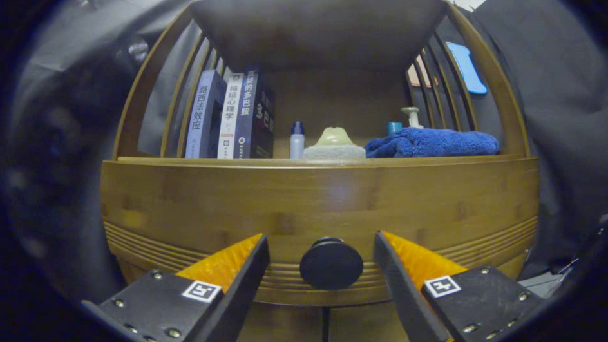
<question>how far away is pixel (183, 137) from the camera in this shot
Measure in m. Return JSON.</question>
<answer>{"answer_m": 0.349}</answer>
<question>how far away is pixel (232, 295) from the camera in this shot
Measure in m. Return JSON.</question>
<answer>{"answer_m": 0.074}</answer>
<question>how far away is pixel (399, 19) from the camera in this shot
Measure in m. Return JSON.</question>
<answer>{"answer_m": 0.310}</answer>
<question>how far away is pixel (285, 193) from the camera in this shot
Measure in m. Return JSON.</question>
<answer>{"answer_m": 0.156}</answer>
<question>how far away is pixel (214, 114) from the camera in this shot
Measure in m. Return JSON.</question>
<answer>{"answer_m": 0.402}</answer>
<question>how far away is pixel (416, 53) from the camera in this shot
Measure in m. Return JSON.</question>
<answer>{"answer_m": 0.425}</answer>
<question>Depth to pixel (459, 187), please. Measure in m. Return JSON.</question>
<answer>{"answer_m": 0.147}</answer>
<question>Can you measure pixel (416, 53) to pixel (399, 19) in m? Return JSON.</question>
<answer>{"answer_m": 0.152}</answer>
